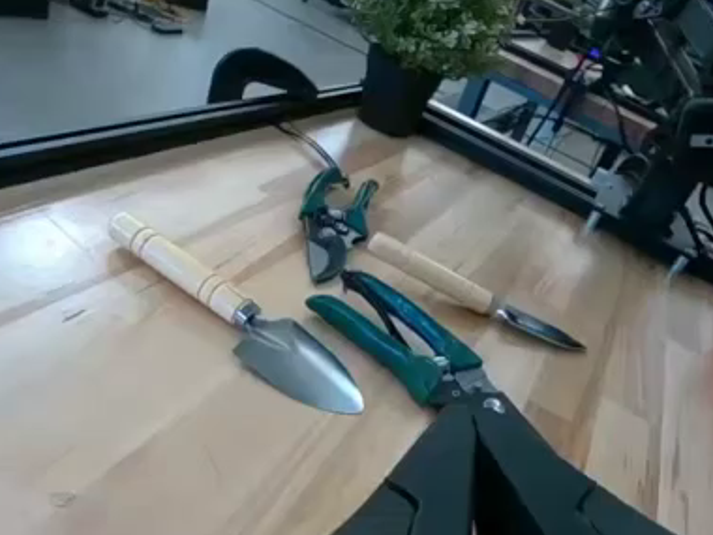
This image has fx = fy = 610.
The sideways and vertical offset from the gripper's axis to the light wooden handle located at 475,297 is 3 centimetres to the right and 5 centimetres down.
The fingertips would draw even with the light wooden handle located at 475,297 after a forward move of 26 centimetres.
